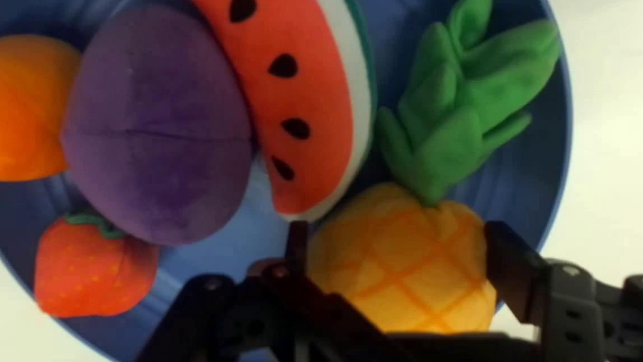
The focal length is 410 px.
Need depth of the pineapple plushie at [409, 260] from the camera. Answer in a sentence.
In this image, the depth of the pineapple plushie at [409, 260] is roughly 0.144 m.

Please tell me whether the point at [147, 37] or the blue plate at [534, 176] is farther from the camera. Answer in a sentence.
Between the blue plate at [534, 176] and the point at [147, 37], the one that lies farther from the camera is the blue plate at [534, 176].

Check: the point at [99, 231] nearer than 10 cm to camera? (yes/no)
No.

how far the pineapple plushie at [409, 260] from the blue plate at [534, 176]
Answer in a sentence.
The segment joining the pineapple plushie at [409, 260] and the blue plate at [534, 176] has a length of 0.081 m.

